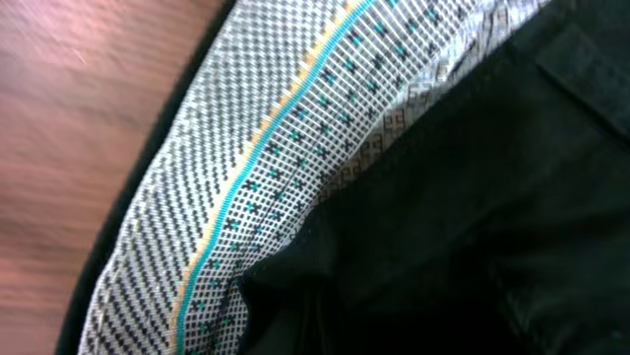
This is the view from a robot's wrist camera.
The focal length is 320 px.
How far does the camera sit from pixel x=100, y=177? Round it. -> 7 cm
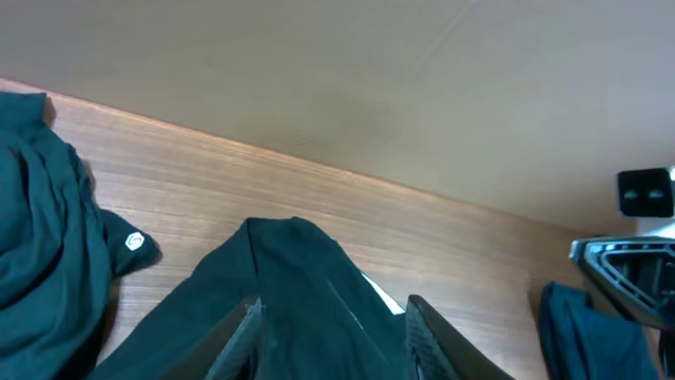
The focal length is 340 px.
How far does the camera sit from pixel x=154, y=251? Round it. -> 40 cm
